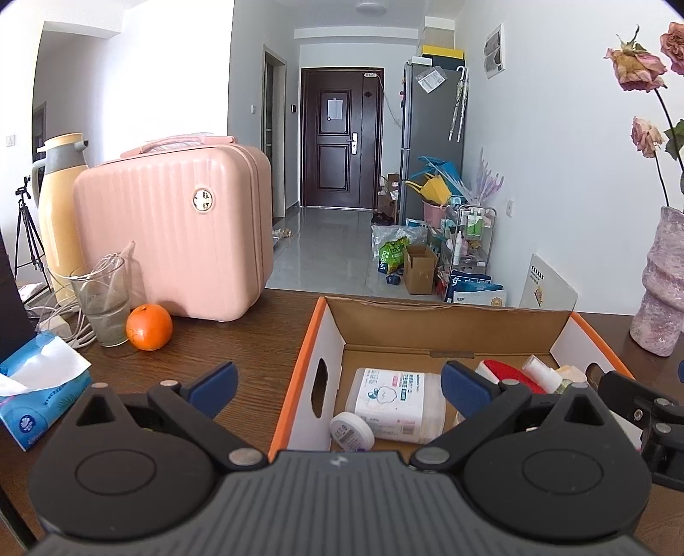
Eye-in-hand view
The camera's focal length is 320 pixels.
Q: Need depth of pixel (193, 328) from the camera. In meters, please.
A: 0.409 meters or so.
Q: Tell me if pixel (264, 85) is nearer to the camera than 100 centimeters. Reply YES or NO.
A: NO
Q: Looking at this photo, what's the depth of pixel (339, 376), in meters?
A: Looks like 0.330 meters.
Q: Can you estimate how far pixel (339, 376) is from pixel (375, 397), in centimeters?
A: I'd say 8.4 centimeters.
